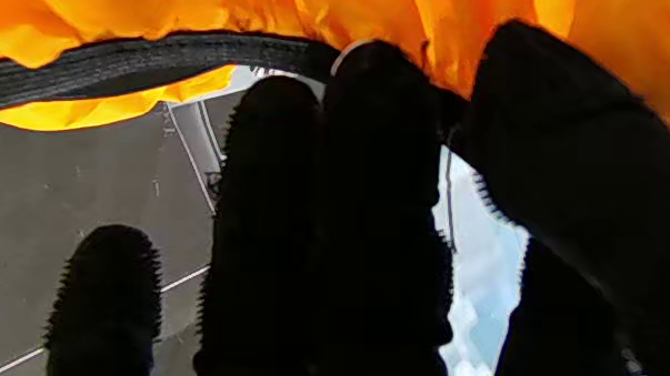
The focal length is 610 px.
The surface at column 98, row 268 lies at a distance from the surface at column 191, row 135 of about 511 millimetres.
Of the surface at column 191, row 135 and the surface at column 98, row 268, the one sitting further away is the surface at column 191, row 135.
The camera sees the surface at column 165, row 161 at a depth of 603 millimetres.
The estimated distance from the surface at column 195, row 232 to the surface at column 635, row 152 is 576 millimetres.
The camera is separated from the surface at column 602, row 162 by 61 millimetres.
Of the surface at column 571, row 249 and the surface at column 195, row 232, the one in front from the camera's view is the surface at column 571, row 249.
